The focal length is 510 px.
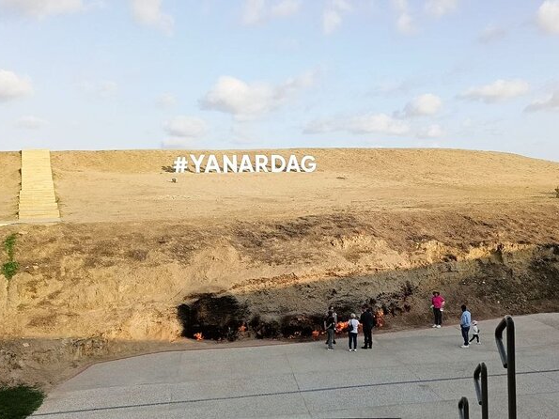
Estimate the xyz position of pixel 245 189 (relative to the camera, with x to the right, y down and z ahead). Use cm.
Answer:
(-256, -153, 3862)

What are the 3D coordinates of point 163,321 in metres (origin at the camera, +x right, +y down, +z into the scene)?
(-3.83, 3.72, 16.92)

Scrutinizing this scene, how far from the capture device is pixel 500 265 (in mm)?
20330

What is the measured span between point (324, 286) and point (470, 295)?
18.3 ft

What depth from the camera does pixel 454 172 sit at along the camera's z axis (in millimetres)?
49395

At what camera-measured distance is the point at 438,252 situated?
2060 cm

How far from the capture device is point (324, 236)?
20843mm

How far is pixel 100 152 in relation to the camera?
51359 mm

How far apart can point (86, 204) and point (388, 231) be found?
59.1 ft

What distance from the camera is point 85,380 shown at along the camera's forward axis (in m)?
13.8

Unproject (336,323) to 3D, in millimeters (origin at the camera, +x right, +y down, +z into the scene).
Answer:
(1928, 3838, 17044)

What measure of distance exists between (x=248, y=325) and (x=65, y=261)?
7.01m

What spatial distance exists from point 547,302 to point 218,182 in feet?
89.5

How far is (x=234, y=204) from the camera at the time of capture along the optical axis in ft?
98.5

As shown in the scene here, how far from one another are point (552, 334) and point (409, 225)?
7508mm

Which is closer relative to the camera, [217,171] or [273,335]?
[273,335]

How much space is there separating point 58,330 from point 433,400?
1138cm

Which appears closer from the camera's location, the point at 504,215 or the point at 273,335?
the point at 273,335

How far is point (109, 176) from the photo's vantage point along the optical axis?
43289 millimetres

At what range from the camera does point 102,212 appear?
1030 inches

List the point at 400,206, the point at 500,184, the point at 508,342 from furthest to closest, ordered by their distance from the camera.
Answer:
the point at 500,184, the point at 400,206, the point at 508,342

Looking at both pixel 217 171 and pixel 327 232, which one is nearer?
pixel 327 232

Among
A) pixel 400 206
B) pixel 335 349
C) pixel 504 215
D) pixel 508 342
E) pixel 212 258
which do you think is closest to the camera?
pixel 508 342
